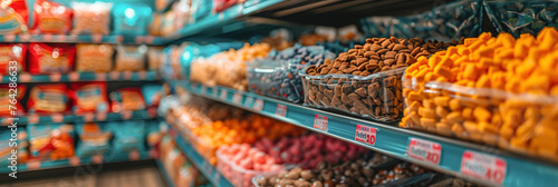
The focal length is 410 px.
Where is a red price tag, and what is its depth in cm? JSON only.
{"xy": [483, 166], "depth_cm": 57.9}
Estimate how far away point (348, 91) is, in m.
0.765
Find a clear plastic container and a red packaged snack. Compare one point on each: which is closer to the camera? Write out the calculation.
Clear plastic container: at (357, 94), depth ~ 75.2 cm
Red packaged snack: at (51, 58), depth ~ 221.1 cm
Depths: 75.2 < 221.1
Closer to the camera: clear plastic container
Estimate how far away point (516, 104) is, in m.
0.555
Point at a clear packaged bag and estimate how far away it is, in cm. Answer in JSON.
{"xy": [94, 58], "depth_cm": 232.4}
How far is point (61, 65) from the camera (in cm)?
224.5
